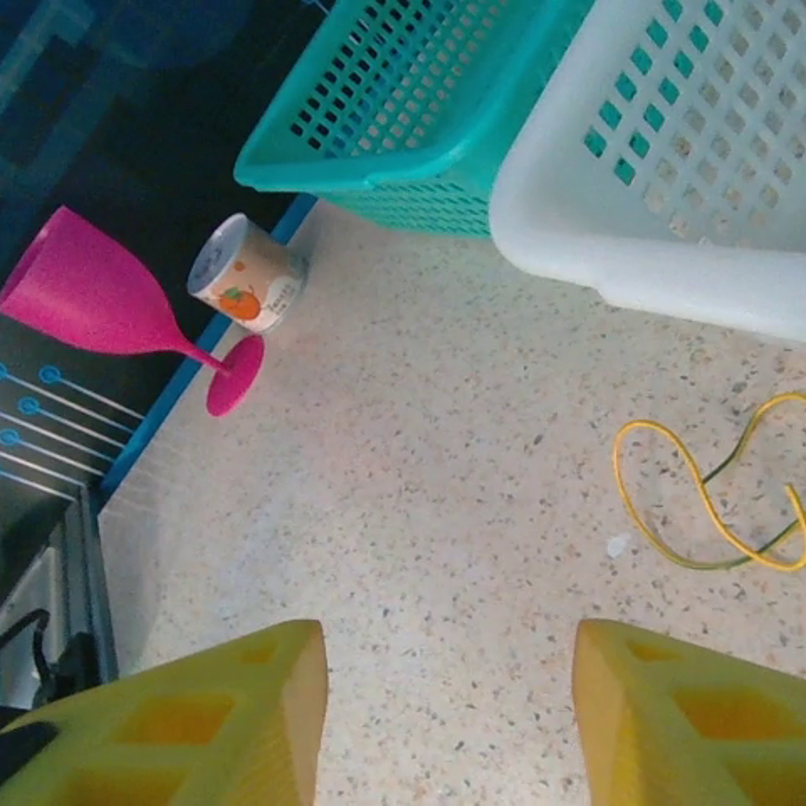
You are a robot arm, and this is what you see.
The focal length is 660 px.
Tell me: right or left, which way does the white basket near (722,126) have to move to be centred across the width of the photo?
Left.
To get the white basket near (722,126) over to the teal basket near (397,116), would it have to move closer to the camera or farther from the camera?
Farther.
To put the white basket near (722,126) where the teal basket near (397,116) is, should it go right or left in the photo?
Left.
